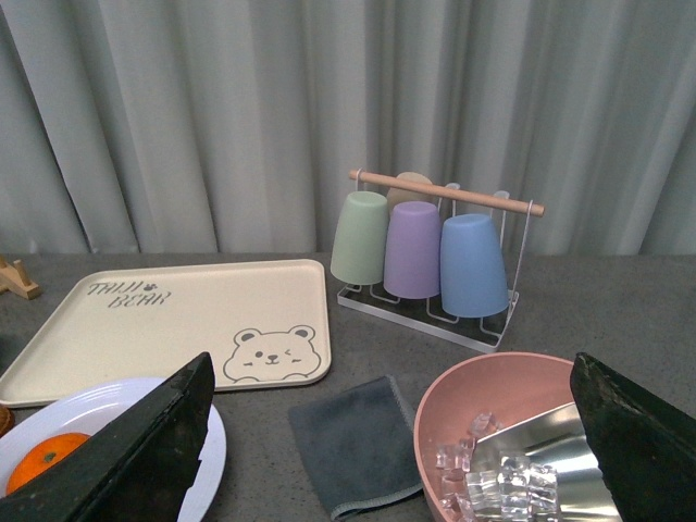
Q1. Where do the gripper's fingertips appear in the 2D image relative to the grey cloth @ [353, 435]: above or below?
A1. above

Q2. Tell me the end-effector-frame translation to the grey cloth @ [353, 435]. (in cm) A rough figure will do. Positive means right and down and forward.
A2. [0, 29, 21]

